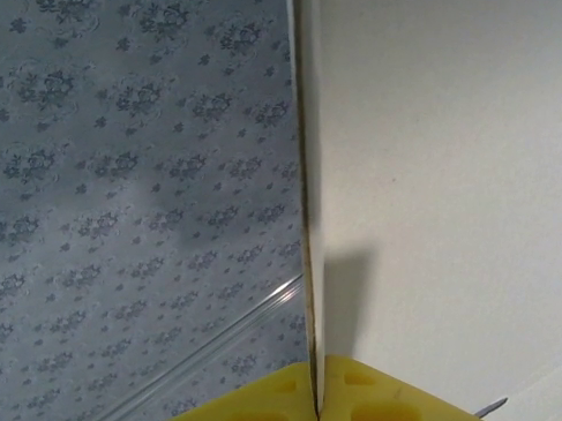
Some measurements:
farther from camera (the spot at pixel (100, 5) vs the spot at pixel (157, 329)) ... The spot at pixel (157, 329).
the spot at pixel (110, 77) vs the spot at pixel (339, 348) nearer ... The spot at pixel (339, 348).
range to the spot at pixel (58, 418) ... 77.8 cm.
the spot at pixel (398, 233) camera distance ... 9.3 cm.
